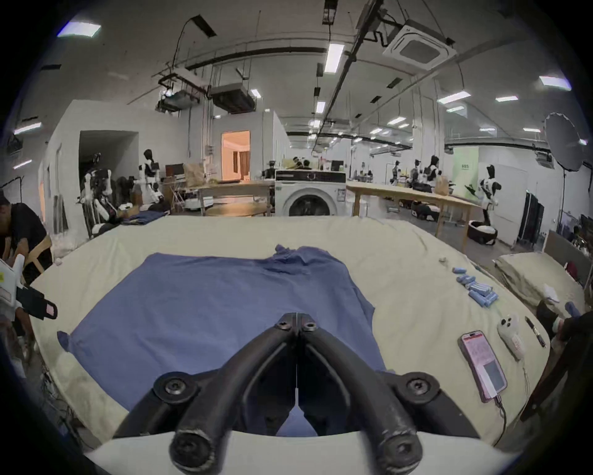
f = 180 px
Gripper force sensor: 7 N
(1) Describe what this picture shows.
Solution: A black gripper is held over a pale-covered table with a spread-out blue cloth, a phone and small blue items on it, in a large workshop with robots and a front-loading machine behind.
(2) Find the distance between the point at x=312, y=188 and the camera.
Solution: 136.9 cm
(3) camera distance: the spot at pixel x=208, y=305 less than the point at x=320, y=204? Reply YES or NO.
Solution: YES
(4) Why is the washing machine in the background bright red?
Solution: The washing machine isn't red; it is white with a dark round door.
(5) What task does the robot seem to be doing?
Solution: It seems to be handling or folding a piece of fabric on a table.
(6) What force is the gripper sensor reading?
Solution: The gripper force sensor reads 7 N.
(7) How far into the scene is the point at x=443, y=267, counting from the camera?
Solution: 46.5 cm
